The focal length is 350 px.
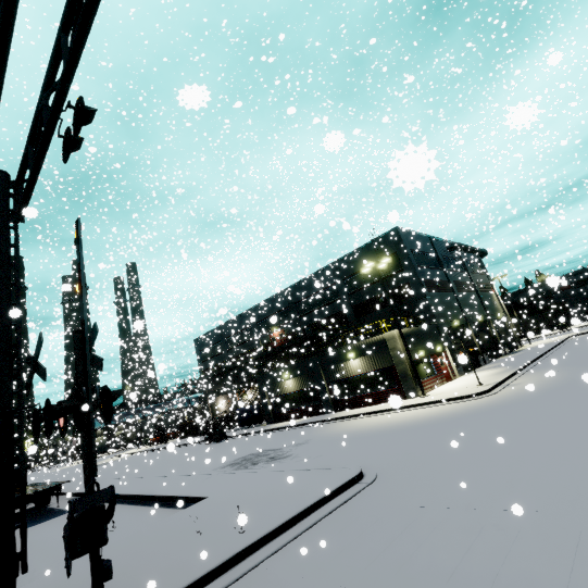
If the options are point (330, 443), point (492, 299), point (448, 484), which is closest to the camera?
point (448, 484)

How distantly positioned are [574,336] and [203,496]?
44.5m

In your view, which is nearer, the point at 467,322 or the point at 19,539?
the point at 19,539

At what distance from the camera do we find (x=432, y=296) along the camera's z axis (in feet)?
114

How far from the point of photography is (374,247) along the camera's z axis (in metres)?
34.8

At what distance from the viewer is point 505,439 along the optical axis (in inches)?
449

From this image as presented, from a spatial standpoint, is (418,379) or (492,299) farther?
(492,299)

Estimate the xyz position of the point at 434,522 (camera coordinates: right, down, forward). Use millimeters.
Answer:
(2723, 4456, 7303)

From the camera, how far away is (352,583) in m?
5.96

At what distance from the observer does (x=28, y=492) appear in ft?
65.1

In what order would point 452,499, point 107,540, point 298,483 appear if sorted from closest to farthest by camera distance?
point 107,540 < point 452,499 < point 298,483

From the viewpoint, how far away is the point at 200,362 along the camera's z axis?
59.5 metres

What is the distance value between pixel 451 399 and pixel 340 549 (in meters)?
16.1

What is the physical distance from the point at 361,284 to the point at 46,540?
31.6 m

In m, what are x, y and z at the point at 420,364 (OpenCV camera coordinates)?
(9.74, 5.43, 28.17)

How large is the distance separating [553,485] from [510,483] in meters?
0.84

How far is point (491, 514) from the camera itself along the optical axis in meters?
7.01

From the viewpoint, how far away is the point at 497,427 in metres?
13.0

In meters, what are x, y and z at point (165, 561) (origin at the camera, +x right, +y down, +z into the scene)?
(-2.91, 6.00, 8.06)

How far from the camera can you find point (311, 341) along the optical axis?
4299 cm

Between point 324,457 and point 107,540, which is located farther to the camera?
point 324,457

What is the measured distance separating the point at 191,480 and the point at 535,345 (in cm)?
4561

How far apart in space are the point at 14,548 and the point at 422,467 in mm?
9800
